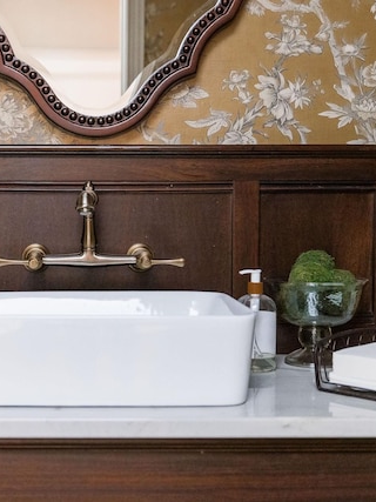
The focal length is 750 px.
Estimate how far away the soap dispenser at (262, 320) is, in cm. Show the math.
Edges: (250, 268), (269, 372)
Physical span ≈ 18.7 cm
Span in pixels = √((269 - 250)² + (372 - 268)²) = 106 px
Depth = focal length · physical span / span in pixels = 750 · 18.7 / 106 = 132.3 cm
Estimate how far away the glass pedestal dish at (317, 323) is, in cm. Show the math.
Edges: (277, 299), (360, 299)
Physical span ≈ 14.9 cm
Span in pixels = 360 - 277 = 83 px
Depth = focal length · physical span / span in pixels = 750 · 14.9 / 83 = 134.6 cm
